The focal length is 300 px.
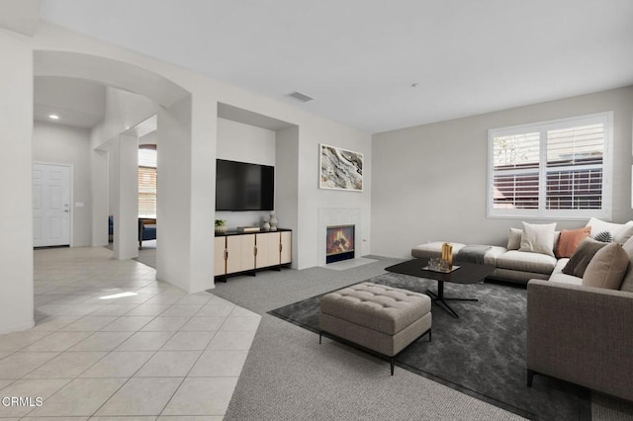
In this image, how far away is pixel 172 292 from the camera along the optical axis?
149 inches

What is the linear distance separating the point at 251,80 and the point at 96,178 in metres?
5.96

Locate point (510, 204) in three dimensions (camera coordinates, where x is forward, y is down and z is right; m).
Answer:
(5.09, -0.11, 3.33)

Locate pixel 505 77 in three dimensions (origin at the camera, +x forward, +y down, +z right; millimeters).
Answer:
(3850, -1723, 2454)

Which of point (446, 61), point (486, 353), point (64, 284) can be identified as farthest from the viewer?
point (64, 284)

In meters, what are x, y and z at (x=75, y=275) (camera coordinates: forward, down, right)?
(4.56, 0.99, -3.69)

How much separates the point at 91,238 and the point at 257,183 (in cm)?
546

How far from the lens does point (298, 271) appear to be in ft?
16.6

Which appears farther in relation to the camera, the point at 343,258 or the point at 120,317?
the point at 343,258

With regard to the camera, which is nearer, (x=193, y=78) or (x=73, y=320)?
(x=73, y=320)

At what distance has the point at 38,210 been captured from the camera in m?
6.91

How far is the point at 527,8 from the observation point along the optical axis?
8.25 ft

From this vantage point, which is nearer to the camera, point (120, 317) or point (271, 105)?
point (120, 317)

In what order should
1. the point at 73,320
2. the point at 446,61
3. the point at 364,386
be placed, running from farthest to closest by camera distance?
the point at 446,61, the point at 73,320, the point at 364,386

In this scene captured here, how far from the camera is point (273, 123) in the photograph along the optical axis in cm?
502

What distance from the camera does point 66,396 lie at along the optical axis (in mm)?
1700

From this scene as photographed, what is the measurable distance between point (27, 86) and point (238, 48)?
1.93m

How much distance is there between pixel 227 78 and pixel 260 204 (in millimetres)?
2063

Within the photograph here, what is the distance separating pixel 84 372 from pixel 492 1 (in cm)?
409

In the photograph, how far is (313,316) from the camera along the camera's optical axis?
2.95m

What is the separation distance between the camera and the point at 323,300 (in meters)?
2.35

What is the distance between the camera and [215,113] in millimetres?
3961

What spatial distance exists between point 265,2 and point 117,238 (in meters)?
5.43
